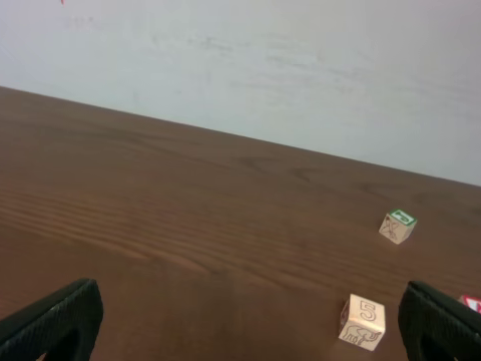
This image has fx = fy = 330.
<question>Gripper needs to face the block near 362,324. What's the shift across and up/down?
[A] left by 3.7in; down by 5.9in [B] left by 3.7in; up by 5.9in [C] right by 3.7in; up by 5.9in [D] right by 3.7in; down by 5.9in</question>
<answer>D</answer>
<question>If the gripper moves 8in in the direction it points, is it still short of the block near 362,324, or not?
[A] Yes [B] No</question>
<answer>B</answer>
